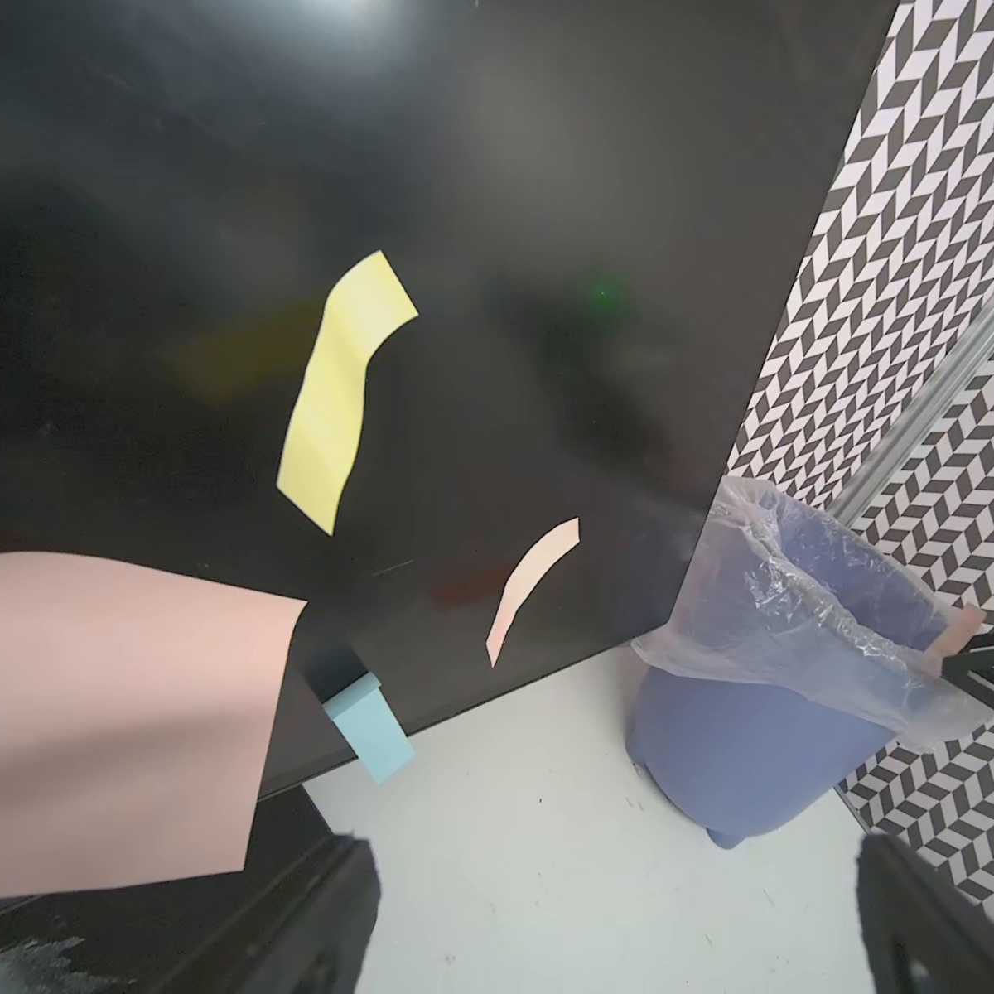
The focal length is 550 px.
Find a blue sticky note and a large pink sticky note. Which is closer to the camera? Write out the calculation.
Blue sticky note: pixel (368, 722), depth: about 22.8 cm
Large pink sticky note: pixel (68, 722), depth: about 14.2 cm
Compare the depths: 14.2 < 22.8
Closer: large pink sticky note
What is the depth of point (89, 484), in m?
0.13
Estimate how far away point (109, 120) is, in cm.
10.4
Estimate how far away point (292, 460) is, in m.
0.16
